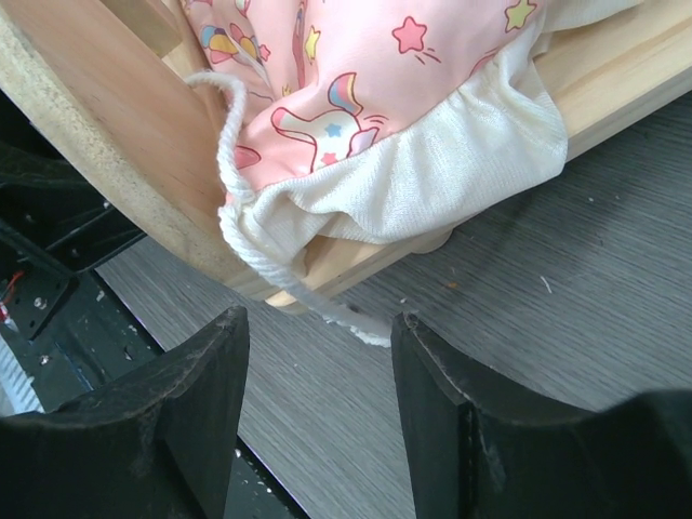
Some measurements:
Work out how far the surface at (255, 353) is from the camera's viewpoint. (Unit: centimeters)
30cm
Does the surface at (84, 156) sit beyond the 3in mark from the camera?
yes
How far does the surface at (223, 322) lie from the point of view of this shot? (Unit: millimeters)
128mm
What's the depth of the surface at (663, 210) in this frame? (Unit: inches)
9in
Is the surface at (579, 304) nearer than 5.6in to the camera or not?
no
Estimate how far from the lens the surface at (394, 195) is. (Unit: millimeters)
144mm
